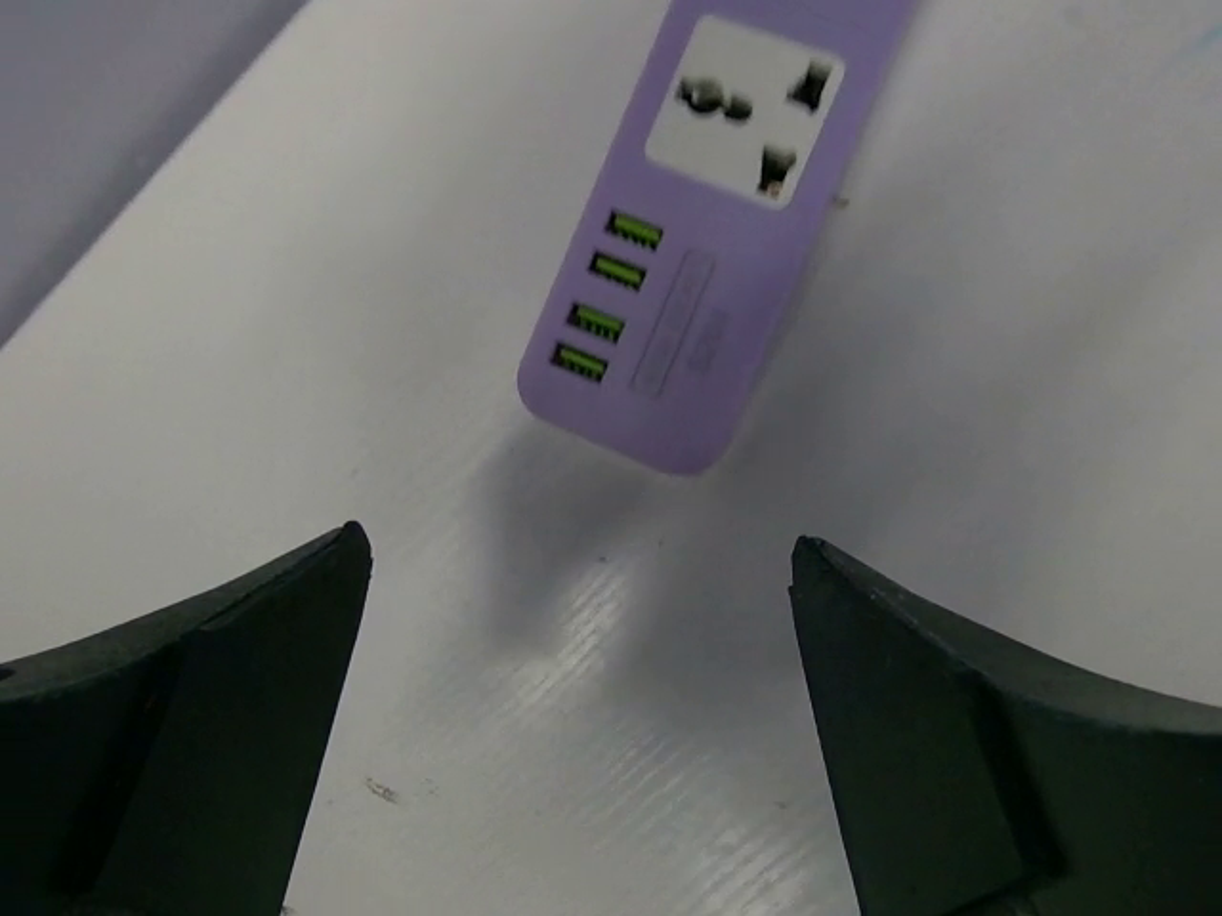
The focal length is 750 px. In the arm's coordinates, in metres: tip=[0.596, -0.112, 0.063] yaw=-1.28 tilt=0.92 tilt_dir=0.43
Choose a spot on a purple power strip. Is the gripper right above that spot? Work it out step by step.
Purple power strip: pixel (749, 109)
Going straight down, the gripper lands at: (615, 537)
Error right in the picture ≈ 0.034 m
Error up in the picture ≈ 0.092 m
Picture right, in the arm's axes = (cos(yaw), sin(yaw)) = (cos(-1.28), sin(-1.28)) = (0.287, -0.958)
Picture up, in the arm's axes = (-sin(yaw), cos(yaw)) = (0.958, 0.287)
Move = error right · picture right + error up · picture up = 0.034 · (0.287, -0.958) + 0.092 · (0.958, 0.287) = (0.098, -0.006) m
Goal = tip + move = (0.596, -0.112) + (0.098, -0.006) = (0.694, -0.118) m
Distance to move = √(0.098² + (-0.006)²) = 0.098 m
Lined up (within 0.02 m)? 0.098 ≥ 0.02, so no
